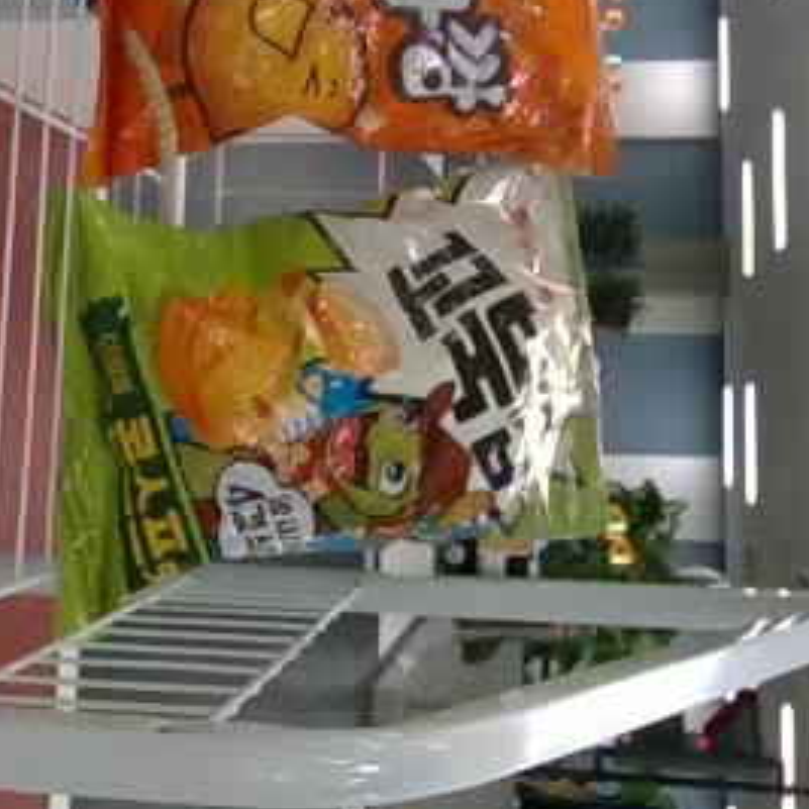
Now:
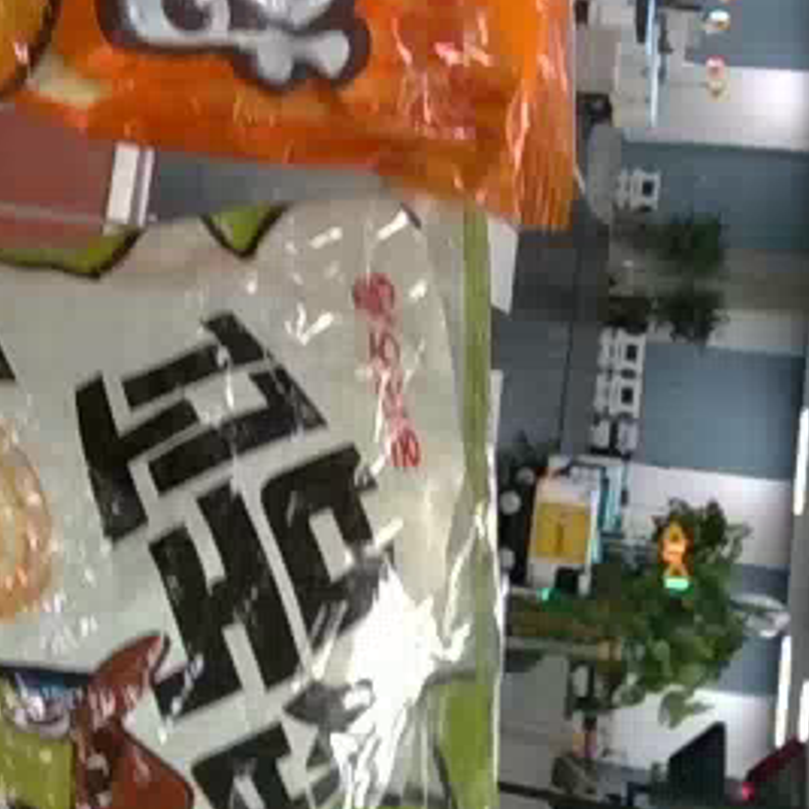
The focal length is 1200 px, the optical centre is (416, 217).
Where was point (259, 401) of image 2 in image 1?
[475, 271]
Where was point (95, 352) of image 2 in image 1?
[392, 254]
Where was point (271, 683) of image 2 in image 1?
[500, 406]
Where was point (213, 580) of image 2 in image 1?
[471, 355]
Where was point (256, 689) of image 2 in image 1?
[494, 409]
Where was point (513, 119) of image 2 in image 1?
[584, 121]
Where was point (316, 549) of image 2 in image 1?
[513, 341]
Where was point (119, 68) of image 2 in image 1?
[396, 110]
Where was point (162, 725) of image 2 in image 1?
[456, 424]
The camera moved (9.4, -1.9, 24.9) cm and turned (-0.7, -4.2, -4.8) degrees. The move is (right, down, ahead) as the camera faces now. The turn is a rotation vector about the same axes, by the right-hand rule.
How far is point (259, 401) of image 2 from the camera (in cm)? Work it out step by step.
Same point in image 1: (475, 271)
Lens distortion: small
Corrected for the turn = (475, 271) rotated by (0.7, 4.2, 4.8) degrees = (559, 265)
Parallax in x = 559 - 259 = 300 px
Pixels from centre = 559 - 416 = 143 px
Depth = (focal length * move right - pixels from centre * move ahead) / parallax = (1200 * 9.4 - 143 * 24.9) / 300 = (11280 - 3560.7) / 300 = 7719.3 / 300 = 25.7 cm
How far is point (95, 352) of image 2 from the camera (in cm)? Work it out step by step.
Same point in image 1: (392, 254)
Lens distortion: small
Corrected for the turn = (392, 254) rotated by (0.7, 4.2, 4.8) degrees = (478, 241)
Parallax in x = 478 - 95 = 383 px
Pixels from centre = 478 - 416 = 62 px
Depth = (focal length * move right - pixels from centre * move ahead) / parallax = (1200 * 9.4 - 62 * 24.9) / 383 = (11280 - 1543.8) / 383 = 9736.2 / 383 = 25.4 cm
